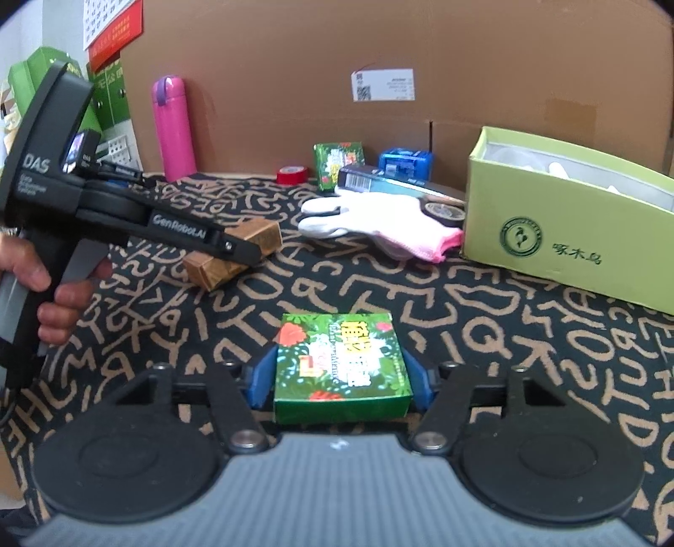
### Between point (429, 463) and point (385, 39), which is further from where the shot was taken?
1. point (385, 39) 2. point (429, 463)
1

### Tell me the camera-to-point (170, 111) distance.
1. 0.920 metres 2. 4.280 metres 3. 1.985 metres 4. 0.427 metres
4

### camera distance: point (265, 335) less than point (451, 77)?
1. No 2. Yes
2

